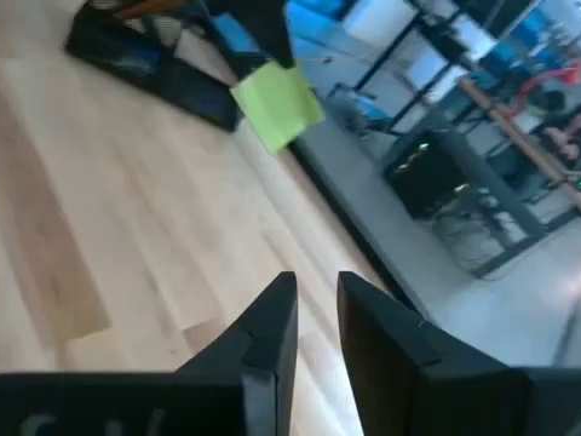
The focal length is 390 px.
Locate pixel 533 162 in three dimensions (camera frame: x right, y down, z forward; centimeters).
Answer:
(163.0, -37.0, 263.5)

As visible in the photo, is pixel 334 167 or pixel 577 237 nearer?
pixel 334 167

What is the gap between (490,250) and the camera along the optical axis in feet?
9.592

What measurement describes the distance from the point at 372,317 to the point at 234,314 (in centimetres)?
26.1

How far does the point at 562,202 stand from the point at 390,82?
171.7cm

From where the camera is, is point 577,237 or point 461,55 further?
point 577,237

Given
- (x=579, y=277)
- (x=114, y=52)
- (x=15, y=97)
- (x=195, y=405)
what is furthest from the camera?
(x=579, y=277)

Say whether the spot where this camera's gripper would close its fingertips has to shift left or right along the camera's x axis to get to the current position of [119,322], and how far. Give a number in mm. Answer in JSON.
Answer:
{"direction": "left", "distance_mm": 124}

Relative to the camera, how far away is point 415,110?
3.162 metres

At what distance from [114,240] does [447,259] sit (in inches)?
109.96

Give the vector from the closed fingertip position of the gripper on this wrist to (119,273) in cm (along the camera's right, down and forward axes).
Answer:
(-13.4, 2.2, 17.4)

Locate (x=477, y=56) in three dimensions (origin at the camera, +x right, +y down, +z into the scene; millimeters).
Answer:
(1363, -1178, 2856)

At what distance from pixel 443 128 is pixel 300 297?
2.714m

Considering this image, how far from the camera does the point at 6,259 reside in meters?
0.243

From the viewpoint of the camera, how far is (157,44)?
0.455 m

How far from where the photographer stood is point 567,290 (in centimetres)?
379.7

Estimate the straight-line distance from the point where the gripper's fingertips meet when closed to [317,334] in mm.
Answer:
269

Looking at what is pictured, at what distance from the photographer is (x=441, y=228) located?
304.2cm

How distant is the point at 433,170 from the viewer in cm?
280.8

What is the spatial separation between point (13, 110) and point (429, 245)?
270.7cm

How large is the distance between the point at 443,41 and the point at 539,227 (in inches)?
57.13

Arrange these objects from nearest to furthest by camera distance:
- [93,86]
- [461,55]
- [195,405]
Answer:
1. [195,405]
2. [93,86]
3. [461,55]

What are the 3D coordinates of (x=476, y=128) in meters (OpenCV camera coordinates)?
(1.348, -0.646, 2.851)

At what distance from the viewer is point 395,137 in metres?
3.282

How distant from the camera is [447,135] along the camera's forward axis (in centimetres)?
275.0

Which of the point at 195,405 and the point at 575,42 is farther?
the point at 575,42

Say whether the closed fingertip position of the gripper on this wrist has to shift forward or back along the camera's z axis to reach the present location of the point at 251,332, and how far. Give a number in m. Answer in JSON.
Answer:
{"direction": "back", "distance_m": 0.040}
